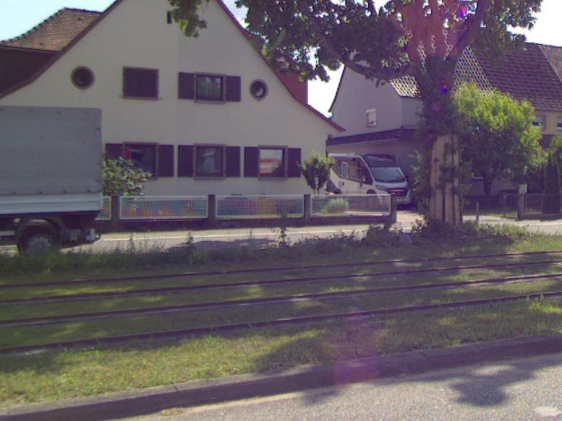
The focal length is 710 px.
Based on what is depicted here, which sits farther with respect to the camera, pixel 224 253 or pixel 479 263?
pixel 224 253

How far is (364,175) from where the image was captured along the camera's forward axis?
34.5 meters

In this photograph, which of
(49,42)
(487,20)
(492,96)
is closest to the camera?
(487,20)

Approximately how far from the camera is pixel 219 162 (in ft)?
97.3

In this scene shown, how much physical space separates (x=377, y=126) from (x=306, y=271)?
93.1ft

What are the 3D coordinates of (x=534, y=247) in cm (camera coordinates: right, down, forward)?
(536, 78, 1454)

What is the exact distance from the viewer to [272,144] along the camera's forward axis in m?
30.4

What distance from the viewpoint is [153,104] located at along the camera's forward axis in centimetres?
2864

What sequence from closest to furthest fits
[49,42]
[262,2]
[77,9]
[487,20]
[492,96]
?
[262,2]
[487,20]
[49,42]
[77,9]
[492,96]

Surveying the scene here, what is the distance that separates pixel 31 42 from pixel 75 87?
2725 millimetres

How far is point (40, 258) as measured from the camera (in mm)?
12622

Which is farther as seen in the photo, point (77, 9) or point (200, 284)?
point (77, 9)

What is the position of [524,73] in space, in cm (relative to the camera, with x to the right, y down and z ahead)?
(1499, -819, 4209)

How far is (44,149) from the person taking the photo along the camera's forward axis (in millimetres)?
14221

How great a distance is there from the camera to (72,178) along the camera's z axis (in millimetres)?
14342

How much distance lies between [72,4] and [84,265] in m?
21.6

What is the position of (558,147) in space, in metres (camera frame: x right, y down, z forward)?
(13.10, -2.81, 32.05)

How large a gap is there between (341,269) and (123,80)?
19.0 m

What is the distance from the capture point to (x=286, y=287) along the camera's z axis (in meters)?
9.91

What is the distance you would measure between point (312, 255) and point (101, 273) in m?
3.71

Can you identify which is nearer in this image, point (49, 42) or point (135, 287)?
point (135, 287)

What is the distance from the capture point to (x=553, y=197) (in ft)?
92.9

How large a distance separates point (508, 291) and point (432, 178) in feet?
27.8
